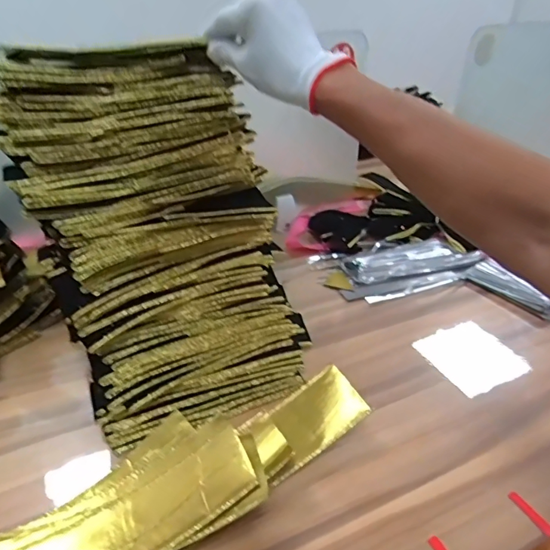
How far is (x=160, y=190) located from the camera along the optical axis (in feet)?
1.426

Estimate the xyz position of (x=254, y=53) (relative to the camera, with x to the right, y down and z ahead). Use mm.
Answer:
(-17, -193, 416)

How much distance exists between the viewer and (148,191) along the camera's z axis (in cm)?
43.2

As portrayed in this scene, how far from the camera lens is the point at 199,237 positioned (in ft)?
1.469

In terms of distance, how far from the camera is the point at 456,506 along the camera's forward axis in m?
0.373

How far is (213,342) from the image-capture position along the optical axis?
46.2 centimetres

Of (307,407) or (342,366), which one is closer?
(307,407)

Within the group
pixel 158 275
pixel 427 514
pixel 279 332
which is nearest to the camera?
pixel 427 514

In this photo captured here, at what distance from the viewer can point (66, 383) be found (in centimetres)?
49.4

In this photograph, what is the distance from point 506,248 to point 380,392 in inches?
10.00

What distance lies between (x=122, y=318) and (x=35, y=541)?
0.647 ft

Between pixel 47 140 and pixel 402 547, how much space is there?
46.8 centimetres

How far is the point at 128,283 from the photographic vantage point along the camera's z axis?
1.414 feet

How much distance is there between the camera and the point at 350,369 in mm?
525

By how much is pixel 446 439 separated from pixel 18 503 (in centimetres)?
40.4

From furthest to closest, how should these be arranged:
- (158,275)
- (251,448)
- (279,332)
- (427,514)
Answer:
(279,332) > (158,275) > (427,514) > (251,448)

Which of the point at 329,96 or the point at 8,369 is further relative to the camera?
the point at 8,369

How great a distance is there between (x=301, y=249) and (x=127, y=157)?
0.360m

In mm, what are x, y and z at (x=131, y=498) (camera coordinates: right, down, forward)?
(-116, 181, 344)

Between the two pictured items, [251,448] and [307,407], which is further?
[307,407]

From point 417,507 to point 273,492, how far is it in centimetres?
12.6

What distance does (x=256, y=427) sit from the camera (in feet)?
1.296

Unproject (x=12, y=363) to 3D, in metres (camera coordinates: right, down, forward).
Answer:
(-0.309, 0.106, 0.520)
